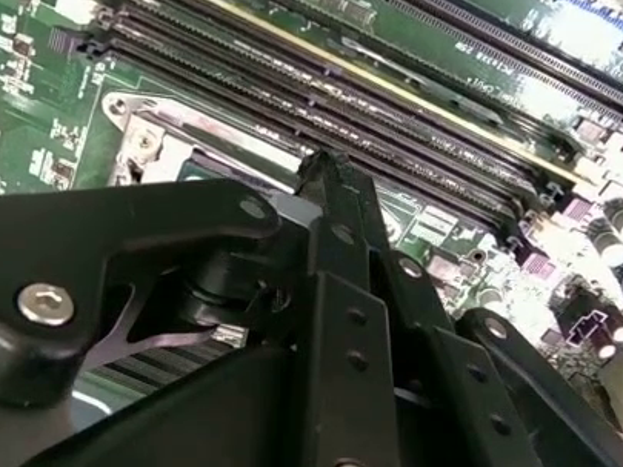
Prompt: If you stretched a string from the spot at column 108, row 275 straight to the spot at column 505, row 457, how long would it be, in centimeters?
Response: 6 cm

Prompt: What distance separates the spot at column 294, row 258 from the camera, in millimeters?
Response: 118 mm

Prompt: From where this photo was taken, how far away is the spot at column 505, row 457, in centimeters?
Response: 8 cm

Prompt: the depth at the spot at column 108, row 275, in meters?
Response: 0.09 m

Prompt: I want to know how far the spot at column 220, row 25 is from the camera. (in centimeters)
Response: 17 cm

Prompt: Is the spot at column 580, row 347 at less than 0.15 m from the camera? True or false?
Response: False

